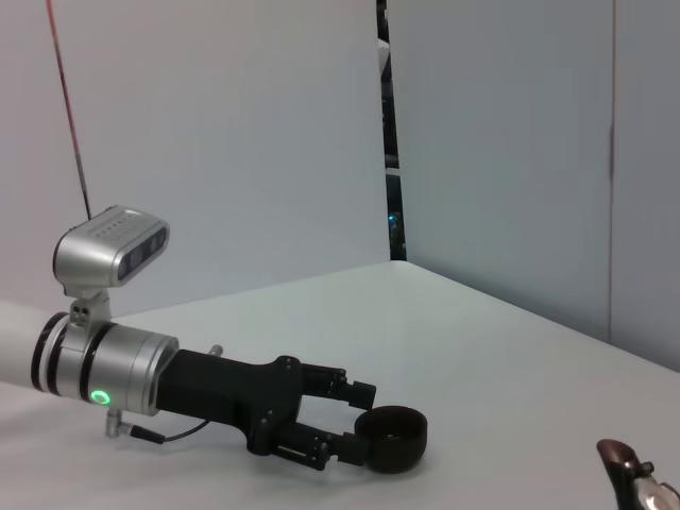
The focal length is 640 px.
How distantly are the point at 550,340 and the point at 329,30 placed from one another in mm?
479

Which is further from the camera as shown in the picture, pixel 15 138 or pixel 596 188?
pixel 15 138

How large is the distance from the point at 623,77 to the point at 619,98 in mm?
18

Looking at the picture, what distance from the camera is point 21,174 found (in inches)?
28.63

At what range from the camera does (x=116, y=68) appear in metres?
0.740

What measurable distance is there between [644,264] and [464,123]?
0.286 metres

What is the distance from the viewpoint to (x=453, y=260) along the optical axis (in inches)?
34.00

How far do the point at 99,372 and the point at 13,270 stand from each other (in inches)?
16.04

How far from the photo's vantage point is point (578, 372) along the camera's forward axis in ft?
1.849

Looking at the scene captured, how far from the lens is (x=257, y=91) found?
0.815 metres

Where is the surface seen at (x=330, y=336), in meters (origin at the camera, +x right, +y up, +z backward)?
(-0.018, -0.086, -0.689)

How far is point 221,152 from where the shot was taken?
0.814 m

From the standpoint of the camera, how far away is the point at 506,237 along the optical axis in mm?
748

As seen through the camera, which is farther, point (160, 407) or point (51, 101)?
point (51, 101)

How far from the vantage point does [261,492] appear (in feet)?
1.406

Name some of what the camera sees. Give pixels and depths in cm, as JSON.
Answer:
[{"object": "cup", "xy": [390, 440], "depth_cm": 42.7}]

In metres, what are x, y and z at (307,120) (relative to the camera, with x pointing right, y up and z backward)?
(-0.053, 0.180, -0.852)

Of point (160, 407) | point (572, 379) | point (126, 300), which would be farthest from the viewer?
point (126, 300)
